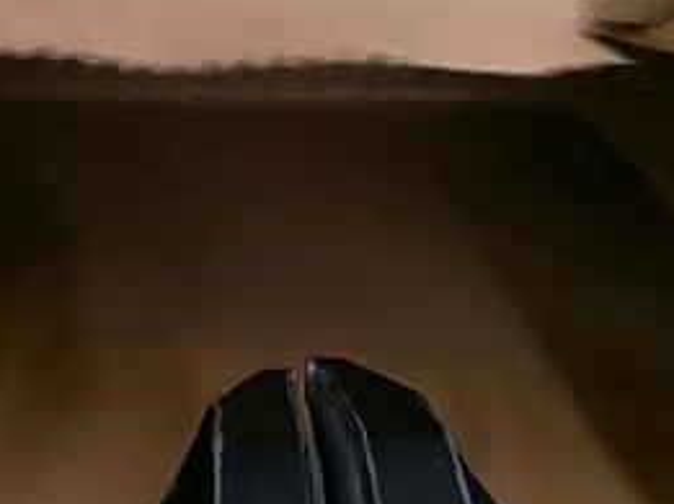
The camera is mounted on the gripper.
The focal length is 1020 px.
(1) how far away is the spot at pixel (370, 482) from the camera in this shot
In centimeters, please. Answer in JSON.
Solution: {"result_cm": 7}
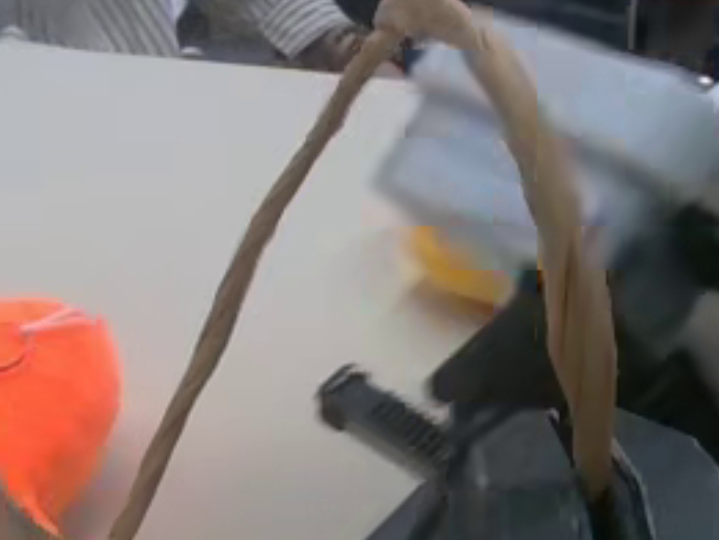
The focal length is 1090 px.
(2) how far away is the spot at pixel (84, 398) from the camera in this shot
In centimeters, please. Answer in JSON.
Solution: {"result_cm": 33}
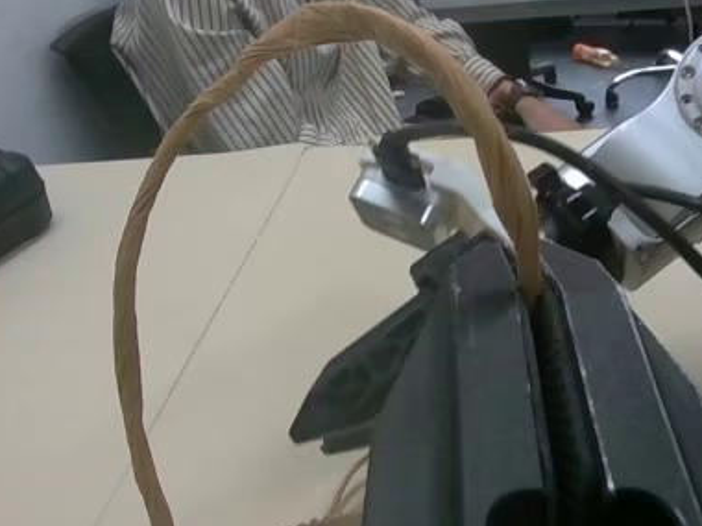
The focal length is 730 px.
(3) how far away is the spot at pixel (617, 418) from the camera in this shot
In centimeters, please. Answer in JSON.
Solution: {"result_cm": 6}
